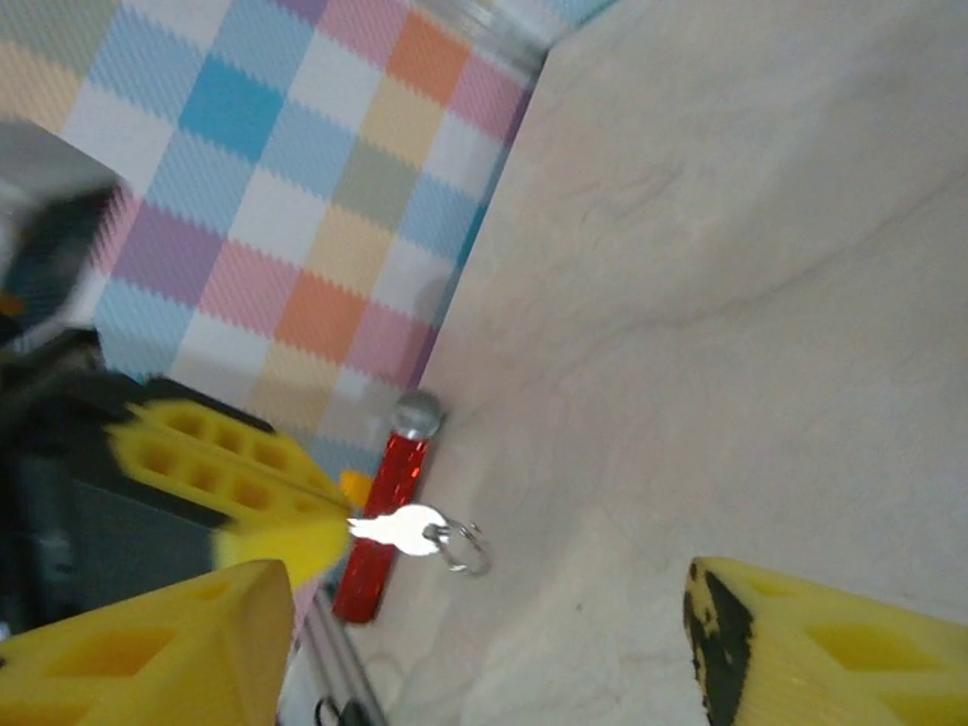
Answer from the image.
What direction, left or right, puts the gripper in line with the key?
left
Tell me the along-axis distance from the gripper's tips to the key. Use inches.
2.6
